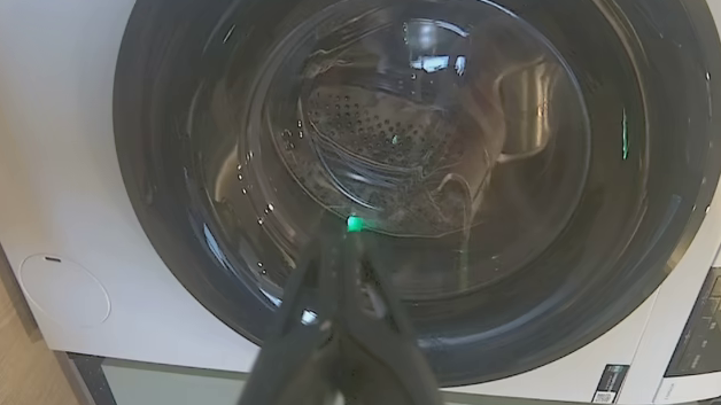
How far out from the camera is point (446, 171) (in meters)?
0.50

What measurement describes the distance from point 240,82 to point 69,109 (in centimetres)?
17.3

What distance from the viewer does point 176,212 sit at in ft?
1.62

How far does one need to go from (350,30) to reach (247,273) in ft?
0.80

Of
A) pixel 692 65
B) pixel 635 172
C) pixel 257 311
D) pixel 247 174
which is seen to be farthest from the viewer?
pixel 257 311

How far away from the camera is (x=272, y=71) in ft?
1.47

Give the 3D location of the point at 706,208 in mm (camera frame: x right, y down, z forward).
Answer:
(276, 5, 449)

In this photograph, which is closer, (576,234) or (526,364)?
(576,234)

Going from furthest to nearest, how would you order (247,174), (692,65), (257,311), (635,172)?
(257,311), (247,174), (635,172), (692,65)

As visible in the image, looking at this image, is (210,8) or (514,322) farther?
(514,322)

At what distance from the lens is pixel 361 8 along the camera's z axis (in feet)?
1.36

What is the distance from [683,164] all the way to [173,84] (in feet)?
1.30

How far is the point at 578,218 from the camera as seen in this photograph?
491mm

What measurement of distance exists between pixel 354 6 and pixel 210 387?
0.52 metres

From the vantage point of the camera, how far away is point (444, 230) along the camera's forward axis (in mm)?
534

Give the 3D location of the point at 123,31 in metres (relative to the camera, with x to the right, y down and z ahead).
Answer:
(-0.191, -0.137, 0.442)

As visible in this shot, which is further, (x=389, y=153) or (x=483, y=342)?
(x=483, y=342)

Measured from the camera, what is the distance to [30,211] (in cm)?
57.6

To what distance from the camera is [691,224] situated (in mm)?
455

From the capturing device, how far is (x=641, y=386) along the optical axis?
0.62m

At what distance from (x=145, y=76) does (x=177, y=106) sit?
0.03m

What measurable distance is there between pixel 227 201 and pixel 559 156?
28.8 centimetres

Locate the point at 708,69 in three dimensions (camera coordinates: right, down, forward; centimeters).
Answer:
(23.5, -9.0, 37.5)
